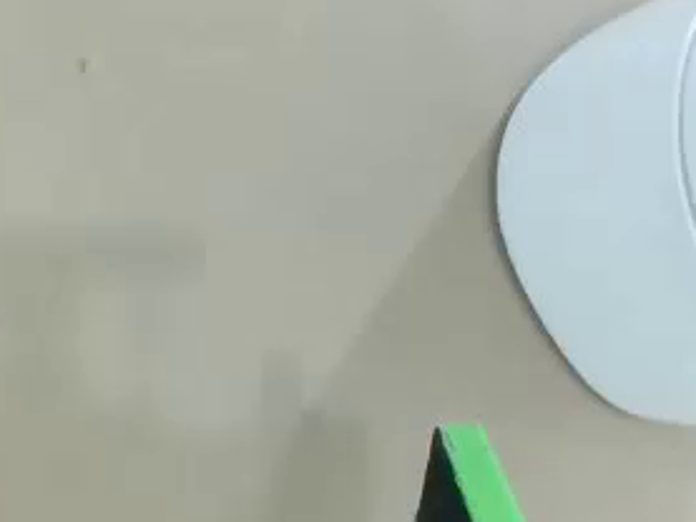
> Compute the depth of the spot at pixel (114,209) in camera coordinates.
0.244 meters
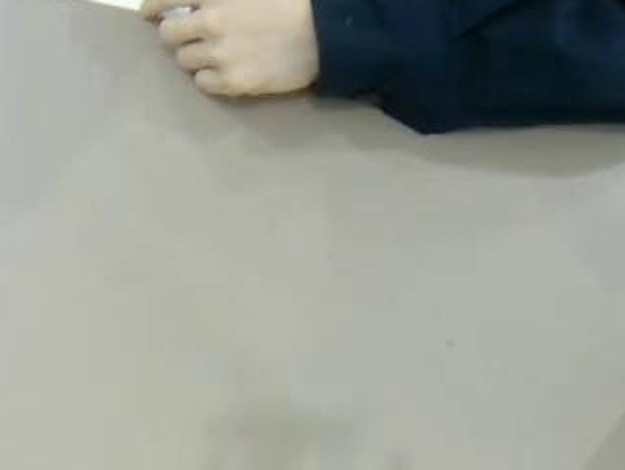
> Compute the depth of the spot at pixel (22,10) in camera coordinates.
0.465 meters
